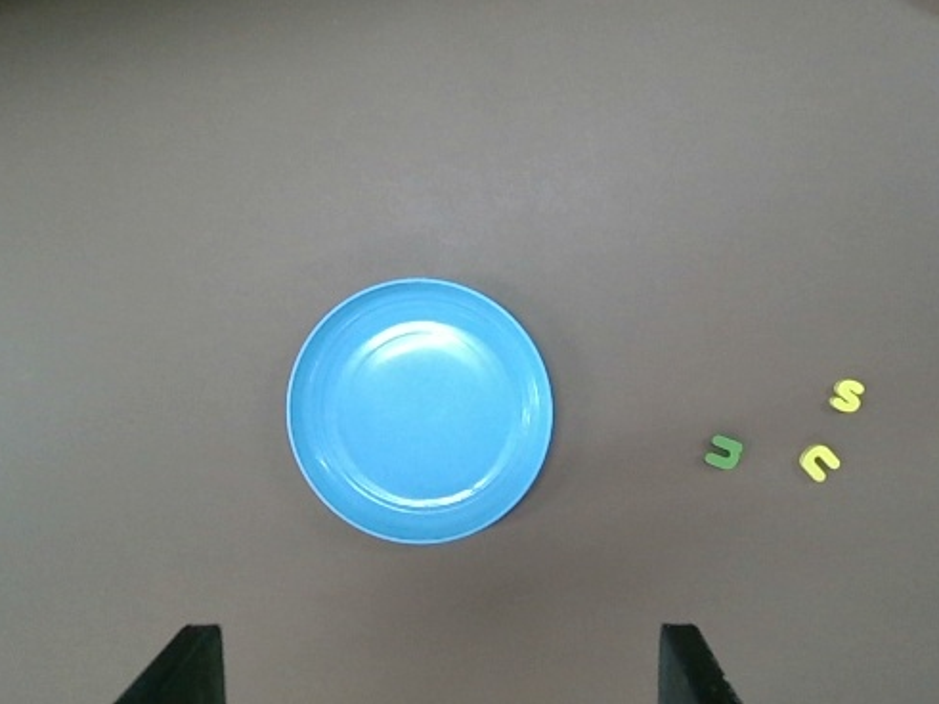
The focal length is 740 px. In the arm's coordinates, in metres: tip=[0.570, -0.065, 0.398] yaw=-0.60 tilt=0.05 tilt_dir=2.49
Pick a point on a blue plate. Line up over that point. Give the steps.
Blue plate: pixel (417, 389)
Spot straight below the gripper: (505, 397)
Offset right in the picture: about -0.066 m
Offset up in the picture: about 0.007 m
Picture right, in the arm's axes = (cos(yaw), sin(yaw)) = (cos(-0.60), sin(-0.60)) = (0.825, -0.565)
Picture up, in the arm's axes = (-sin(yaw), cos(yaw)) = (0.565, 0.825)
Move = offset right * picture right + offset up * picture up = -0.066 * (0.825, -0.565) + 0.007 * (0.565, 0.825) = (-0.050, 0.043) m
New position = tip + move = (0.570, -0.065) + (-0.050, 0.043) = (0.520, -0.022) m
Length of the move = sqrt((-0.050)^2 + 0.043^2) = 0.066 m
Lined up to begin with (within 0.02 m)? 0.066 >= 0.02, so no
